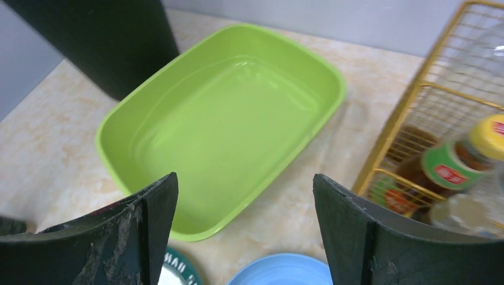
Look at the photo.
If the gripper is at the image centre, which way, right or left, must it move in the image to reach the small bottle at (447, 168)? right
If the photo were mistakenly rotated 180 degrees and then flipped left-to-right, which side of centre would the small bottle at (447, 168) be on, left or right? right
